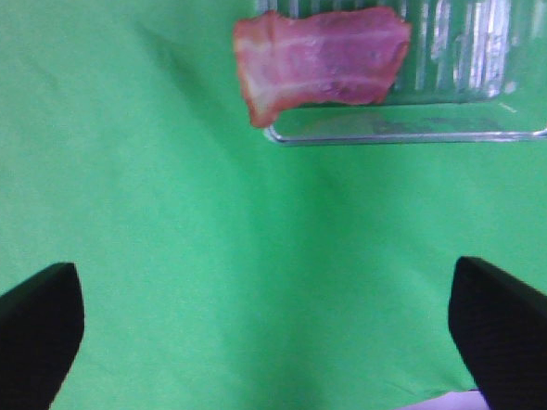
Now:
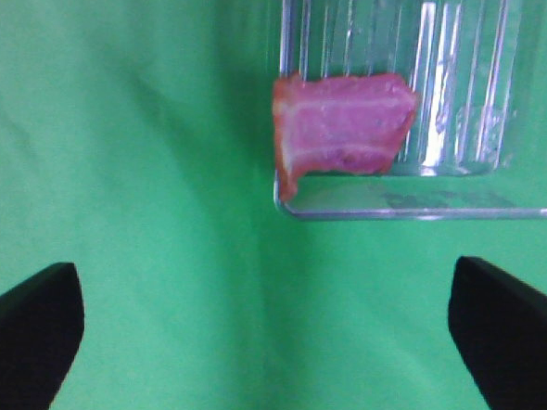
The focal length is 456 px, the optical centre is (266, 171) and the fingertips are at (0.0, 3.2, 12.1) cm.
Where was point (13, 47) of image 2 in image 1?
[33, 2]
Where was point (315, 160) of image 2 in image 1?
[308, 92]
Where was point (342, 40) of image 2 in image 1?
out of view
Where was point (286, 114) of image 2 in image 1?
[251, 51]
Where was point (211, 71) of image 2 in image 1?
[208, 15]
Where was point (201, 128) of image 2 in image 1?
[204, 67]
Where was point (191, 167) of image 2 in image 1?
[198, 102]
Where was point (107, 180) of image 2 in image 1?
[126, 115]
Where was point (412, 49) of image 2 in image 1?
out of view
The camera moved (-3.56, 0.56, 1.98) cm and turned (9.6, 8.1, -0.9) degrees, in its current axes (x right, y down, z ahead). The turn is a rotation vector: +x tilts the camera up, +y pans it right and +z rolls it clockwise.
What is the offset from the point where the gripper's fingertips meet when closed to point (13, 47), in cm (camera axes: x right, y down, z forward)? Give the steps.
Same point in image 1: (33, 2)
Lens distortion: small
Without the rotation = (33, 2) rotated by (-9.6, -8.1, 0.9) degrees = (-39, 70)
Disparity in x = -39 - 13 = -52 px
Pixels from centre = -39 - 266 = -305 px
Depth = (focal length · move right - pixels from centre · move ahead) / disparity = (456 · (-3.56) - (-305) · 1.98) / (-52) = (-1623.36 - (-603.9)) / (-52) = -1019.46 / (-52) = 19.6 cm
Right of the camera ≈ -10.7 cm
Down from the camera ≈ -5.2 cm
From the fingertips = (right, down, depth) - fingertips = (-10.7, -5.2, 19.6) - (0.0, 3.2, 12.1) = (-10.7, -8.4, 7.5) cm
If I closed now, would that point be between the fingertips? no
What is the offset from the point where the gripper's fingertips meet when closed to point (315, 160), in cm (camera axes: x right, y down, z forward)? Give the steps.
Same point in image 1: (308, 92)
Lens distortion: small
Without the rotation = (308, 92) rotated by (-9.6, -8.1, 0.9) degrees = (244, 170)
Disparity in x = 244 - 315 = -71 px
Pixels from centre = 244 - 266 = -22 px
Depth = (focal length · move right - pixels from centre · move ahead) / disparity = (456 · (-3.56) - (-22) · 1.98) / (-71) = (-1623.36 - (-43.56)) / (-71) = -1579.8 / (-71) = 22.3 cm
Right of the camera = (x - centre x) · depth / focal length = (315 - 266) · 22.3 / 456 = 2.4 cm
Down from the camera = (y - centre y) · depth / focal length = (160 - 171) · 22.3 / 456 = -0.5 cm
From the fingertips = (right, down, depth) - fingertips = (2.4, -0.5, 22.3) - (0.0, 3.2, 12.1) = (2.4, -3.7, 10.2) cm
If I closed now, would that point be between the fingertips? no
